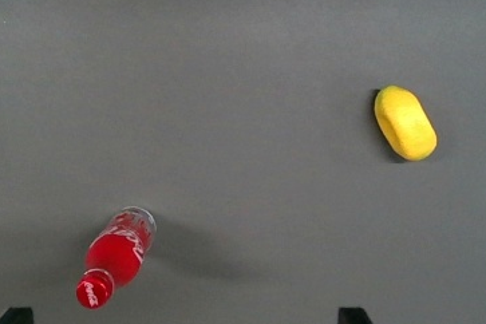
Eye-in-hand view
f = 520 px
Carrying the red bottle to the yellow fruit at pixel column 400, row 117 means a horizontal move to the right in the frame.
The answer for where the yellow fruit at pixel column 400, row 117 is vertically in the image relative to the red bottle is up.
